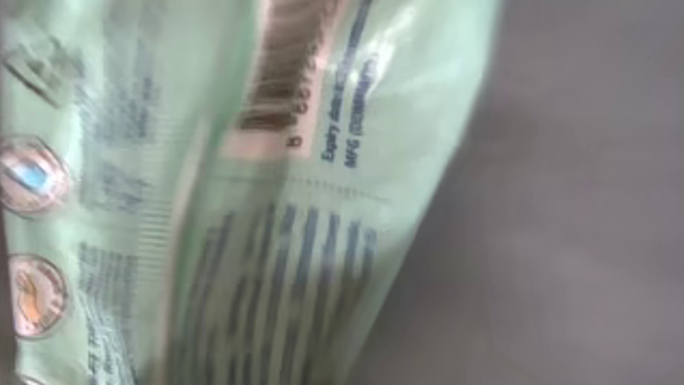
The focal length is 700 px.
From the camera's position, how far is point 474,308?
0.143 m

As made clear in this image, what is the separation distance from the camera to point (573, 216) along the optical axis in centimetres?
13.9

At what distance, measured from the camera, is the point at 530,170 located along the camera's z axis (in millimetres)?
137

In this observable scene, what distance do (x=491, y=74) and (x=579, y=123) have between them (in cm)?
1.8

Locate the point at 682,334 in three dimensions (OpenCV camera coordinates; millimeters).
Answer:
(62, 26, 143)

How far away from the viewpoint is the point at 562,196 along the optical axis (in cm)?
13.8

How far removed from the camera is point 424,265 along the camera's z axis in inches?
5.56

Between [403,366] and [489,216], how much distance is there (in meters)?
0.035

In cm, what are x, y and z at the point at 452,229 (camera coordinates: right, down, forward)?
(2.0, 0.7, 14.0)

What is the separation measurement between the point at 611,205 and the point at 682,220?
0.49 inches

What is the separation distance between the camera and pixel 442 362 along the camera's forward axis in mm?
145

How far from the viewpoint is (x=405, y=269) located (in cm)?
14.1

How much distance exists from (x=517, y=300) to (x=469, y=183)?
0.97 inches

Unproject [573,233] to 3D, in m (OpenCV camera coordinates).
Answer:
(0.042, 0.008, 0.140)

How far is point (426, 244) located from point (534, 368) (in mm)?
32

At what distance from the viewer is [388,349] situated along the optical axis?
14.5cm

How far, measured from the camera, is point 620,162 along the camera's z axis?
0.137 m

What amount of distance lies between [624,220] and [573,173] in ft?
0.042
